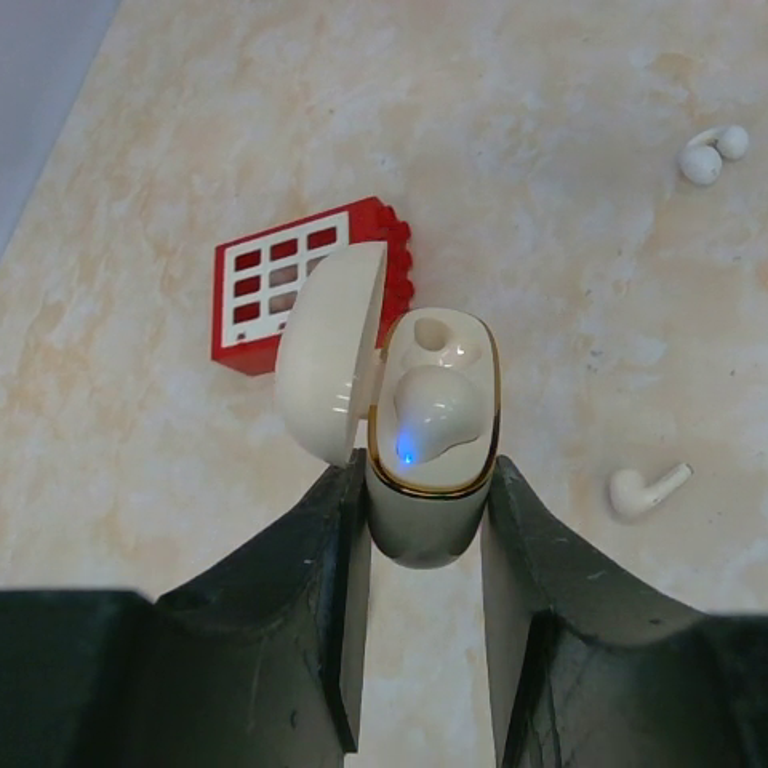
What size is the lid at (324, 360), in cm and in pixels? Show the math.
Actual span ≈ 3.8 cm
Edge pixels: (314, 454), (338, 249)
Span in pixels = sqrt((338 - 314)^2 + (454 - 249)^2) = 206 px
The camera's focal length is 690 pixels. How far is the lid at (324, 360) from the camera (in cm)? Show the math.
Depth = focal length * actual span / span in pixels = 690 * 3.8 / 206 = 12.7 cm
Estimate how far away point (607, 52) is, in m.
0.329
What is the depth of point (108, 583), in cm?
37.6
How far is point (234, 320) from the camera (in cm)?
34.1
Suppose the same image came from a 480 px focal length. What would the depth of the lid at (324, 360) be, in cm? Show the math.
Depth = focal length * actual span / span in pixels = 480 * 3.8 / 206 = 8.9 cm
